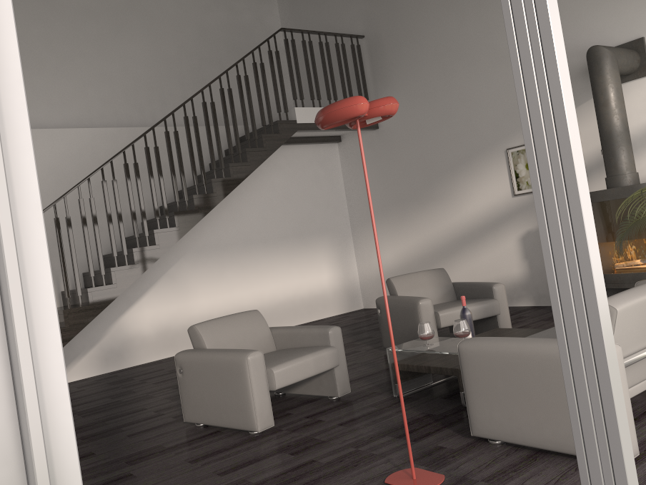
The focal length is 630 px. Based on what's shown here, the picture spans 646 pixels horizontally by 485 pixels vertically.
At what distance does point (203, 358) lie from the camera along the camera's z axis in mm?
4348

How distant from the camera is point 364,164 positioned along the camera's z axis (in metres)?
2.99

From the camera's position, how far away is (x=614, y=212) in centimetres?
605

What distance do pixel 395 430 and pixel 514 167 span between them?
4763mm

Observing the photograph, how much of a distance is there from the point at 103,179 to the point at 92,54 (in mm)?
2997

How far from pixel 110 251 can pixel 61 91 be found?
2.50 metres

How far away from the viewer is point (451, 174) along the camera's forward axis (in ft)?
27.7

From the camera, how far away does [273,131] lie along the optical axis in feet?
27.0

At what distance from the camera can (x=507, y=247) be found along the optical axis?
26.0 feet

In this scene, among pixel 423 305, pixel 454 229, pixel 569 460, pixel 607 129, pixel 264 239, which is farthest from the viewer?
pixel 264 239

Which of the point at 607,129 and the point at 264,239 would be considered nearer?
the point at 607,129

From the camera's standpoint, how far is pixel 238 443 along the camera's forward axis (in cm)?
400

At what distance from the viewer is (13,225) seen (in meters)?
0.93

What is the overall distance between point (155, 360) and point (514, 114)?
5356mm

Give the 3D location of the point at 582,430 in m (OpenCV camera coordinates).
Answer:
(0.79, 0.57, 1.96)

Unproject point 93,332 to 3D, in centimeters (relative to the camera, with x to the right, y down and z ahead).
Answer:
(-276, 109, 756)

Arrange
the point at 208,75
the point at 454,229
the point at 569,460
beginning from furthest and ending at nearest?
1. the point at 208,75
2. the point at 454,229
3. the point at 569,460

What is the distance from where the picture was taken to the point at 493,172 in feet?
26.0

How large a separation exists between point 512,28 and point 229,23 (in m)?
9.11

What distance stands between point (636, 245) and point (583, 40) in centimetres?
227

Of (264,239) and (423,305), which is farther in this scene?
(264,239)

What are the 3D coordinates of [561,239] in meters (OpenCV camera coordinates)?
(0.72, -0.01, 1.93)

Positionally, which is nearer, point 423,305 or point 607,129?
point 423,305
